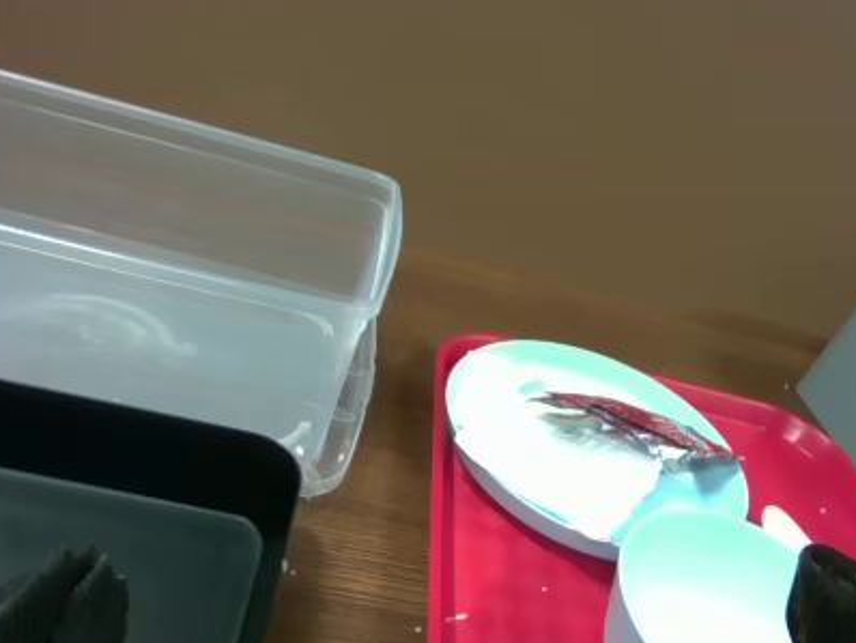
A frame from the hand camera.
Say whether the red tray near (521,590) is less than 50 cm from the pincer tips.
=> yes
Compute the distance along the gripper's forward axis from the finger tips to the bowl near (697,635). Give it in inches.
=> Approx. 6.1 in.
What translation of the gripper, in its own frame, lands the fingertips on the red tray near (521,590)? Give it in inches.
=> The gripper should go 1.2 in to the right, 6.8 in down and 6.5 in forward.
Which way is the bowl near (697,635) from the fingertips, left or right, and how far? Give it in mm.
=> It comes to 110 mm to the right.
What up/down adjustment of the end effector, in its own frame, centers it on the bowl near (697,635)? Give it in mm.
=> The TCP, moving up or down in the gripper frame to center on the bowl near (697,635), needs to go 190 mm down.
